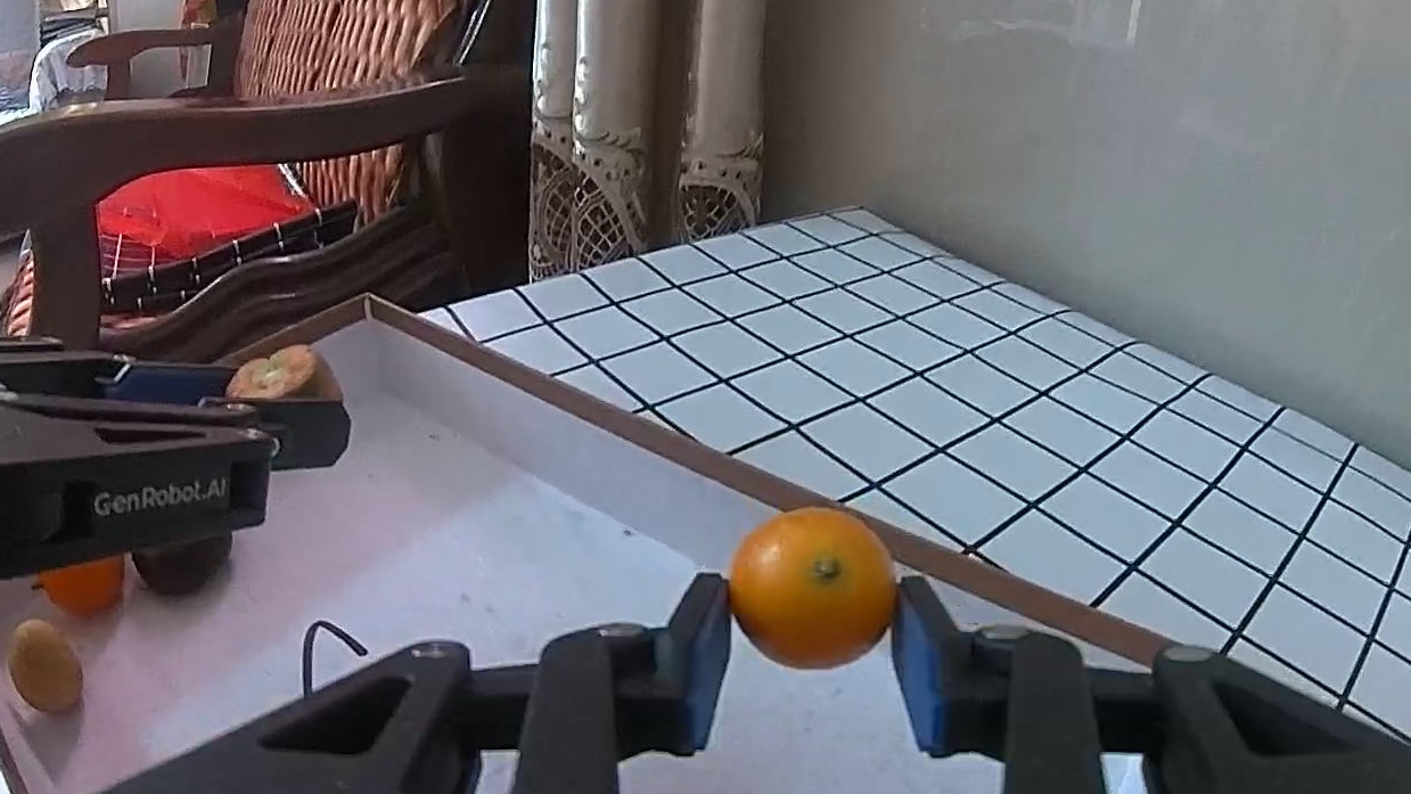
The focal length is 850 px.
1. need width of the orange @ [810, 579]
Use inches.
Something like 1.1 in.
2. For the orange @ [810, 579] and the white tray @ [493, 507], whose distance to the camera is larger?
the white tray
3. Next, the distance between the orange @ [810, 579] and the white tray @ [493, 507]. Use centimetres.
I'd say 18.7 cm.
